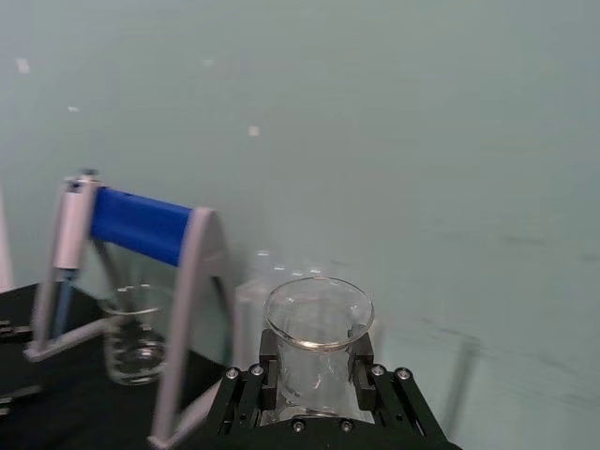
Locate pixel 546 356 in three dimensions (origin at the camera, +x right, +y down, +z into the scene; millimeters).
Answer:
(223, 118, 328)

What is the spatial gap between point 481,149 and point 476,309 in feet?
0.496

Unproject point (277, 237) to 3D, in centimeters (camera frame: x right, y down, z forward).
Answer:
(-2.6, 1.6, 47.0)

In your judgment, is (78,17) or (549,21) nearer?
(549,21)

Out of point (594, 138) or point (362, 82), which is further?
point (362, 82)

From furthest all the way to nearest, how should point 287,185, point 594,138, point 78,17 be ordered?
point 78,17, point 287,185, point 594,138

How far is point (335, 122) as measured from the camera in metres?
0.396

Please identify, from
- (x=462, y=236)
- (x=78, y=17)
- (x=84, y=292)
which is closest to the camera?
(x=462, y=236)

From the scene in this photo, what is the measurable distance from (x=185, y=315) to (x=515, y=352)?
33.2 centimetres

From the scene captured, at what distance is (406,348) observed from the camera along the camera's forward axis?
39.9cm

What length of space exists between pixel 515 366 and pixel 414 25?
0.330 metres

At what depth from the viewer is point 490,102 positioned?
31.4 cm

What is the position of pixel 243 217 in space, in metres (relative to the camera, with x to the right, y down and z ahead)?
(-0.073, -0.010, 0.495)

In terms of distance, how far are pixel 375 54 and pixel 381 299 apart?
25.4 centimetres

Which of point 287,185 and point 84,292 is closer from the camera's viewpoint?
point 287,185

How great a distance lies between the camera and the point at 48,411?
0.460 meters

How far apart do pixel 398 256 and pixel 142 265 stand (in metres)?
0.461

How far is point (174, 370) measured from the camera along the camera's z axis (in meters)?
0.409

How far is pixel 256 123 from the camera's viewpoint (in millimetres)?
453

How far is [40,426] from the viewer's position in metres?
0.437

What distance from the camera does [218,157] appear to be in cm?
49.8

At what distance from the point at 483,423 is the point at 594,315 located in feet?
0.504

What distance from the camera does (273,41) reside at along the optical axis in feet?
1.375
